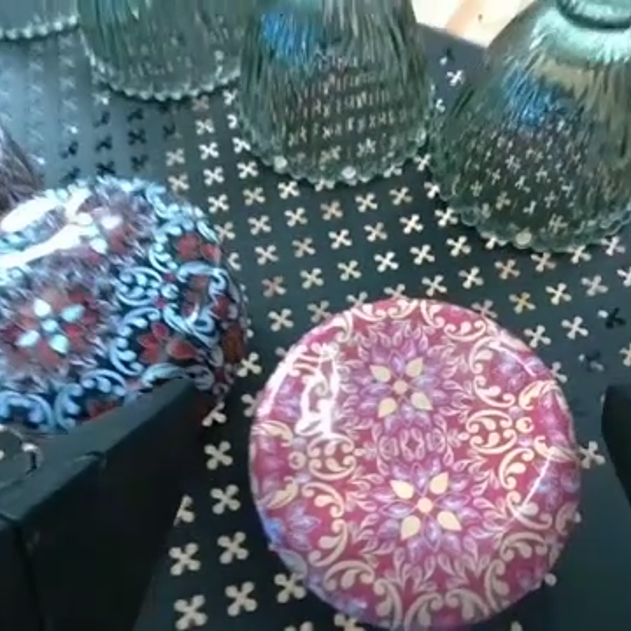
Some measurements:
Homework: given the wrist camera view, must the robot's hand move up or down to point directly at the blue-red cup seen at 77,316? up
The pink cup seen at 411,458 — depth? 4 in
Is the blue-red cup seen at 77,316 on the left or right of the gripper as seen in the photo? left
